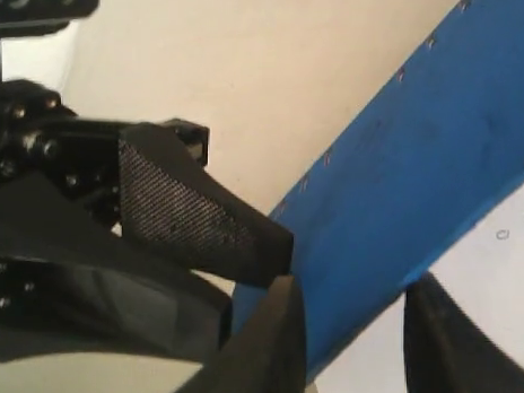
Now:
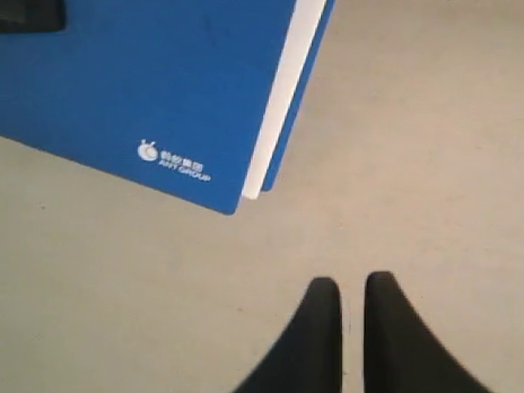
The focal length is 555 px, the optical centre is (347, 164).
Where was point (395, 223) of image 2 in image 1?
out of view
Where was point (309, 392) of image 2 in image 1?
on the gripper
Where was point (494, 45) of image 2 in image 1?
out of view
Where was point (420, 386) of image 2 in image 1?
on the gripper
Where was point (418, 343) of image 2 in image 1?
on the gripper
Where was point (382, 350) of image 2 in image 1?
on the gripper
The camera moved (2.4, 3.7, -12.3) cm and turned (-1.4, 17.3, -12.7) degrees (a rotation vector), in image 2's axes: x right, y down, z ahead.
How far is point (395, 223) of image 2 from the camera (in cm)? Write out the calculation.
Match in image 1: out of view, so can't triangulate
Depth ≈ 30.0 cm
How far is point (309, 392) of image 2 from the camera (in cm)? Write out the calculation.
Match in image 1: it moves with the camera, so can't triangulate
Depth ≈ 7.5 cm
